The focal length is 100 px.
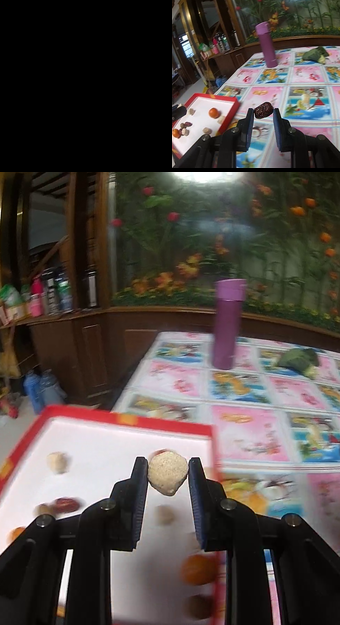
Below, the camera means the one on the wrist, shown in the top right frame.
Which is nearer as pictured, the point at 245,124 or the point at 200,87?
the point at 245,124

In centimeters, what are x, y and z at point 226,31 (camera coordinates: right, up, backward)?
(-50.2, 85.7, -140.7)

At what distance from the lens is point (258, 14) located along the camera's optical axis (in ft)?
3.751

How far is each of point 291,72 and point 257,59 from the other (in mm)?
288

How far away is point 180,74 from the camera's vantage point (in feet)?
10.033

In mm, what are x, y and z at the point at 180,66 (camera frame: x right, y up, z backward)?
(-2934, 700, -2953)

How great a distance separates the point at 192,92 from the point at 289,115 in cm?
308.5

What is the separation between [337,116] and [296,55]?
1.334 ft

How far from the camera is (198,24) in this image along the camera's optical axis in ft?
5.206

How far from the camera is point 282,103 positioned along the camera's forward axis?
0.874 feet

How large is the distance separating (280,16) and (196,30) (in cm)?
169.1

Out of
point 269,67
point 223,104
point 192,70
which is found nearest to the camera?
point 223,104

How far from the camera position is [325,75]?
0.304 metres

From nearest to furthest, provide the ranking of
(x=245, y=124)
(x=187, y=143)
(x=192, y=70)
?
(x=245, y=124) < (x=187, y=143) < (x=192, y=70)

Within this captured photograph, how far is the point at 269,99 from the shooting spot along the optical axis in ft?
0.975

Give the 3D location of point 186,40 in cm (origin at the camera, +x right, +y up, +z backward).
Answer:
(-379.8, 232.9, -395.0)

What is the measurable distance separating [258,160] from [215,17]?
521.7cm

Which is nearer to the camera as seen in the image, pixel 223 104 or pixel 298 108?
pixel 298 108

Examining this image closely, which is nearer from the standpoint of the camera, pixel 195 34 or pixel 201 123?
pixel 201 123

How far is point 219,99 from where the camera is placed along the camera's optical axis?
0.345 m

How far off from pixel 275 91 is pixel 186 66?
379.9 centimetres

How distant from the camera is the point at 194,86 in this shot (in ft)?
9.580

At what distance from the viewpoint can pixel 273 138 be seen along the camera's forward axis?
18.8cm
